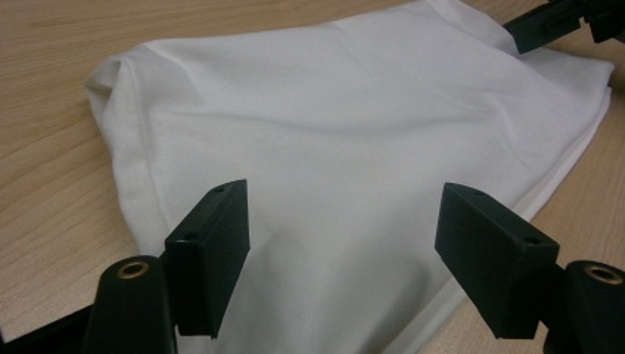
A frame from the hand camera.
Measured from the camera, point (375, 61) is twenty-two centimetres away.
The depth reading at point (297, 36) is twenty centimetres.
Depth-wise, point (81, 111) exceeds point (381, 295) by three centimetres.
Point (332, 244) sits thirteen centimetres from the camera.
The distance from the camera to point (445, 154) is eighteen centimetres.
